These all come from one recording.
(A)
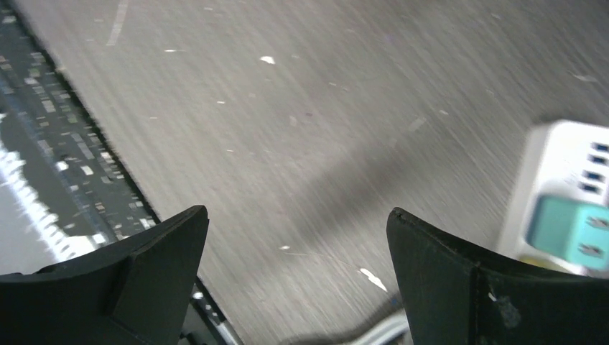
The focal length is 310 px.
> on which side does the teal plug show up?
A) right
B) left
A
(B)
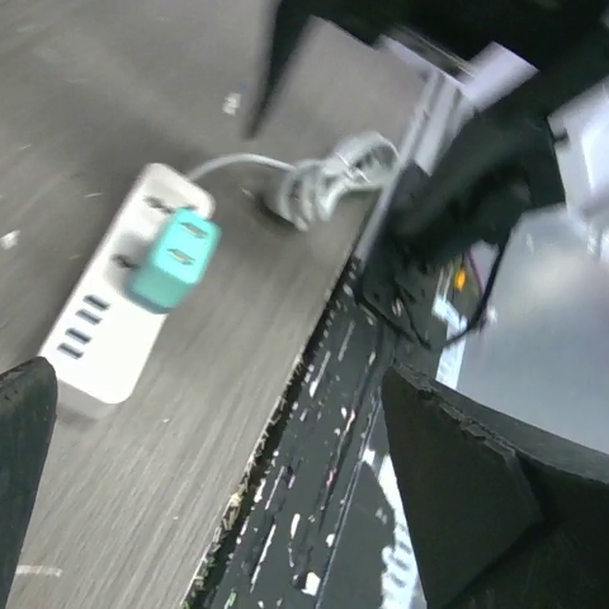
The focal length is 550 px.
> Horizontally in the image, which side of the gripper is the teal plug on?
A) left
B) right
A
